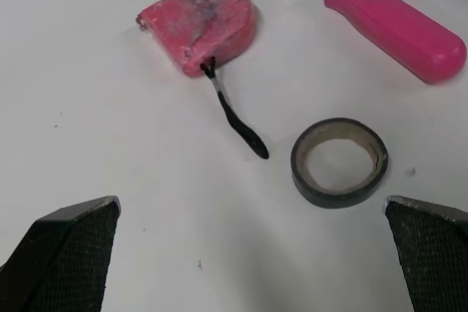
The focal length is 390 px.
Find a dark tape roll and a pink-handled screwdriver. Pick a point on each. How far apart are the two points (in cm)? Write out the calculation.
Dark tape roll: at (338, 128), depth ~ 18.4 cm
Pink-handled screwdriver: at (418, 41), depth ~ 18.3 cm
Offset in the image plane ~ 5.6 cm
Depth offset = 18.4 - 18.3 = 0.1 cm
Distance = sqrt(offset in the image plane**2 + depth offset**2) = sqrt(5.6**2 + 0.1**2) = 5.6 cm
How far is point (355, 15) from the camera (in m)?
0.207
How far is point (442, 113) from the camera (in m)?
0.177
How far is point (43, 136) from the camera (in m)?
0.220
